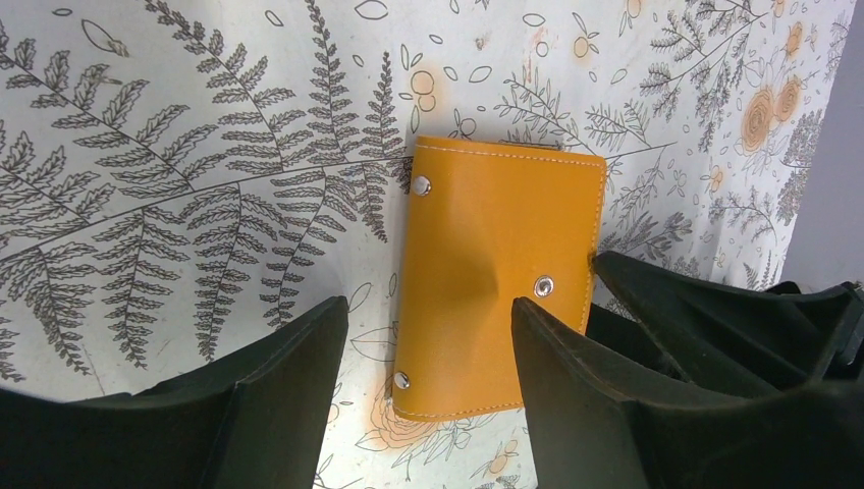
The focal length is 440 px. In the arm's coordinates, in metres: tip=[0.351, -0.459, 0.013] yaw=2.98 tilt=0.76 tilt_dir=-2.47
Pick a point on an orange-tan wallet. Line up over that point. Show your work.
Orange-tan wallet: pixel (505, 203)
Where the gripper would land: (421, 299)
Error right in the picture ≈ 0.032 m
Error up in the picture ≈ 0.031 m
Picture right, in the arm's axes = (cos(yaw), sin(yaw)) = (cos(2.98), sin(2.98)) = (-0.987, 0.161)
Picture up, in the arm's axes = (-sin(yaw), cos(yaw)) = (-0.161, -0.987)
Move = error right · picture right + error up · picture up = 0.032 · (-0.987, 0.161) + 0.031 · (-0.161, -0.987) = (-0.037, -0.025) m
New position = tip + move = (0.351, -0.459) + (-0.037, -0.025) = (0.314, -0.484) m
Distance to move = √((-0.037)² + (-0.025)²) = 0.045 m
Lined up before moving (within 0.02 m)? 0.045 ≥ 0.02, so no
